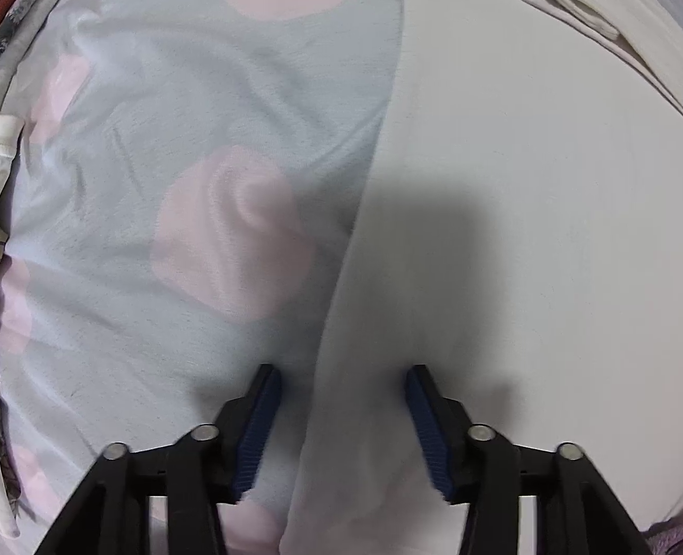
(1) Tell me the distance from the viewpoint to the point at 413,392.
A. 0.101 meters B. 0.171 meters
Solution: A. 0.101 meters
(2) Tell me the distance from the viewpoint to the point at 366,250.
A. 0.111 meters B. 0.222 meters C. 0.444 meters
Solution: A. 0.111 meters
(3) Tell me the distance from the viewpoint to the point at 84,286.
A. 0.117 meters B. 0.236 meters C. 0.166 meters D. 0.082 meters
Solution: A. 0.117 meters
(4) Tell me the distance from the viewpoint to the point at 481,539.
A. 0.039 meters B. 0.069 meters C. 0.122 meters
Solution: A. 0.039 meters
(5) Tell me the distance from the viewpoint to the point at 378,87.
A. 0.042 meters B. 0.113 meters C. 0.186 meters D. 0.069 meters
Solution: B. 0.113 meters
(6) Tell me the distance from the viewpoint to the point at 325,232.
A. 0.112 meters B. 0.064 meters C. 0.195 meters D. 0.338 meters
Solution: A. 0.112 meters
